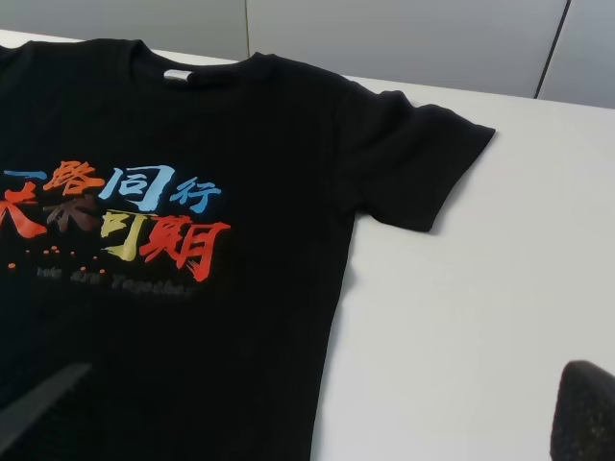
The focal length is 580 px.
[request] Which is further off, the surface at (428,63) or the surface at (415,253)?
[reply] The more distant is the surface at (428,63).
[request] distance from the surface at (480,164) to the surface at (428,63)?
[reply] Just about 24.4 centimeters.
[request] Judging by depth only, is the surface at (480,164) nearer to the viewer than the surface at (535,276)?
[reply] no
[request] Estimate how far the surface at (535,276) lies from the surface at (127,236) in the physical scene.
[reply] Approximately 33.7 centimeters.
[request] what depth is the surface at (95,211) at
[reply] Its depth is about 50.4 centimeters.
